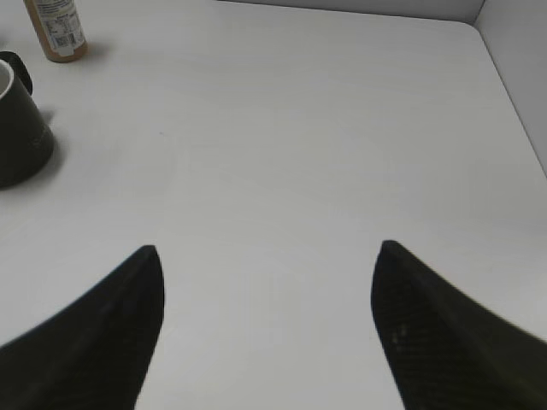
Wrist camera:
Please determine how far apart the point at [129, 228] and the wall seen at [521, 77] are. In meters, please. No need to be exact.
about 0.47 meters
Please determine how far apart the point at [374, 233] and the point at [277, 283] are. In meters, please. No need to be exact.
about 0.10 meters
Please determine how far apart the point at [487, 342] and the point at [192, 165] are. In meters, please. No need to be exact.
about 0.37 meters
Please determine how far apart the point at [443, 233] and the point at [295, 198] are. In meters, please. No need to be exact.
about 0.14 meters
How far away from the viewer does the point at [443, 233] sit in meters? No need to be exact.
about 0.39 meters
